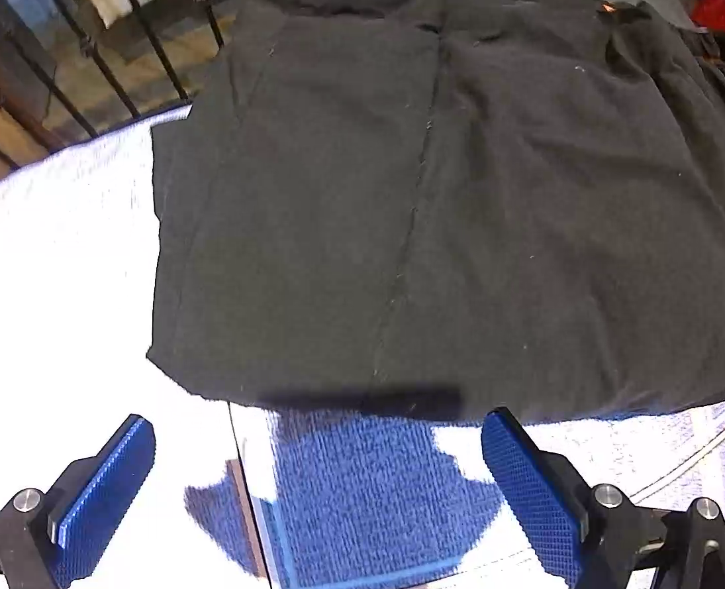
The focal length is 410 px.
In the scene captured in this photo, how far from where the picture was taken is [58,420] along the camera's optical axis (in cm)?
22.0

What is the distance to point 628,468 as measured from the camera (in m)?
0.199

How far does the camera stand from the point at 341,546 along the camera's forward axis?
0.659 feet

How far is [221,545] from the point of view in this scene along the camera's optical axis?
0.665 feet

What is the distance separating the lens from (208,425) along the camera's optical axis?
0.226m

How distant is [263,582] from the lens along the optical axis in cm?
19.5

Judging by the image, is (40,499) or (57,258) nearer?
(40,499)

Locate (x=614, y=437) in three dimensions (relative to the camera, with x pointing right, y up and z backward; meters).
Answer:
(0.160, -0.088, -0.207)

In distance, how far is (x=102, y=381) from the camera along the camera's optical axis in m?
0.230

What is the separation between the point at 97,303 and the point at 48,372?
6.8 centimetres

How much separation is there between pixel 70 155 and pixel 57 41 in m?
1.474

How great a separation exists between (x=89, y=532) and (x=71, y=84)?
4.766 ft

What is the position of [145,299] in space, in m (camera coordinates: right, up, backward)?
(-0.147, -0.003, -0.248)

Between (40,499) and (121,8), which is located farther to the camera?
(121,8)

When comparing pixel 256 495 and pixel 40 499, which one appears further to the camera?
pixel 256 495

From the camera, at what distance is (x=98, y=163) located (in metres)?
0.278

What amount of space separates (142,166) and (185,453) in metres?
0.219
